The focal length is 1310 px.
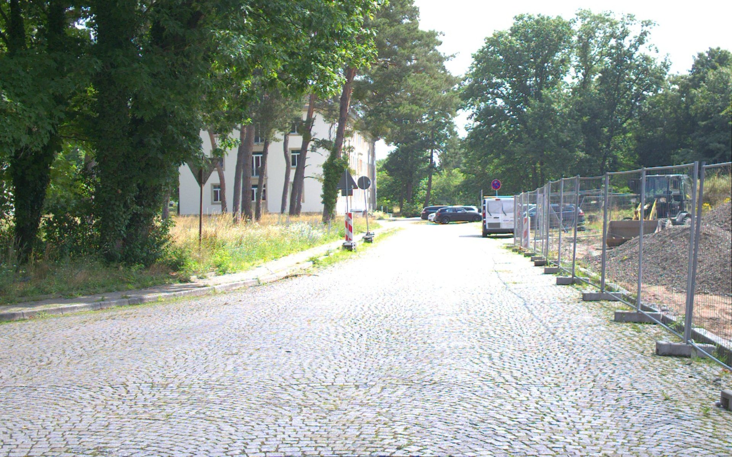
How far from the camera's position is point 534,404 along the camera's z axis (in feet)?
33.4

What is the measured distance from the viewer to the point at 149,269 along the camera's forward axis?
1033 inches

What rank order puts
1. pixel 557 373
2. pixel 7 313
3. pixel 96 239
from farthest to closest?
pixel 96 239 > pixel 7 313 > pixel 557 373

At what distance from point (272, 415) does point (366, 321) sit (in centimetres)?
785

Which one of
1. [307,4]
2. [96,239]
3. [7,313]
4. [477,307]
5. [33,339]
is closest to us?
[33,339]

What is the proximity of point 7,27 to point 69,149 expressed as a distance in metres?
2.94

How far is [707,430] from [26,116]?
1636 centimetres

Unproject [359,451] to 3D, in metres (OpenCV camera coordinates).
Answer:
(-0.02, 1.41, 8.14)

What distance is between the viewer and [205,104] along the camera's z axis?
25.5 m

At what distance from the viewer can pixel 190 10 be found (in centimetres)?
2734

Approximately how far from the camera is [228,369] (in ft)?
40.6

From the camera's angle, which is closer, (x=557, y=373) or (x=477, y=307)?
(x=557, y=373)

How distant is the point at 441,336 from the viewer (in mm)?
15251

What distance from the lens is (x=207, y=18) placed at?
90.9ft

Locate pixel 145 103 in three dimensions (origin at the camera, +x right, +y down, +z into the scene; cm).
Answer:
(-422, -232, 2525)

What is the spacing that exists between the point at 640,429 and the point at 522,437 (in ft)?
3.16

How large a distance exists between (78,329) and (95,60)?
1160cm

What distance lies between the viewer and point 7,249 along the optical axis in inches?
986

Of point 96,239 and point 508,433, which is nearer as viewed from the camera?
point 508,433

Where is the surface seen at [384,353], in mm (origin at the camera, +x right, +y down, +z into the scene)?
(216, 1352, 13699)

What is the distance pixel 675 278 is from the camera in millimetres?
28152

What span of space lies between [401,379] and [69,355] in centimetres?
440

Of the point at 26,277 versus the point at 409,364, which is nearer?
the point at 409,364
